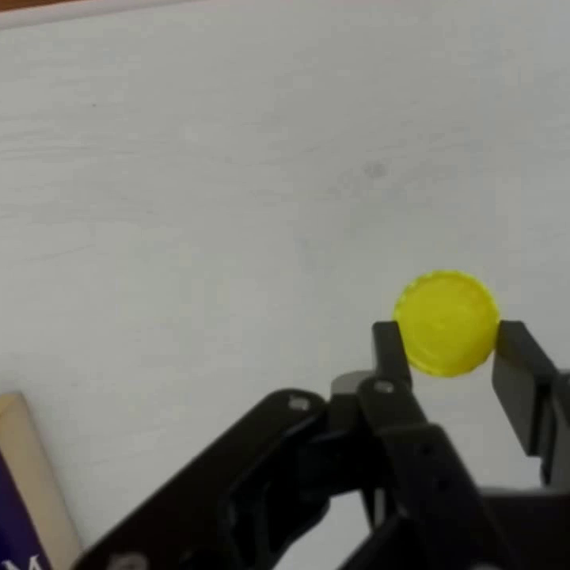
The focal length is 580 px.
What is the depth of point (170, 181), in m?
0.216
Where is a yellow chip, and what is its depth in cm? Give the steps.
Pixel: (447, 311)
Edge pixels: (431, 272), (466, 371)
Size in the image = √((466 − 431)² + (371 − 272)²) = 105 px
True size ≈ 3.0 cm
Depth = focal length × true size ÷ size in the image = 580 × 3.0 ÷ 105 = 16.6 cm
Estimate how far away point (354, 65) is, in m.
0.204
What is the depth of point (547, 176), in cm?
21.5
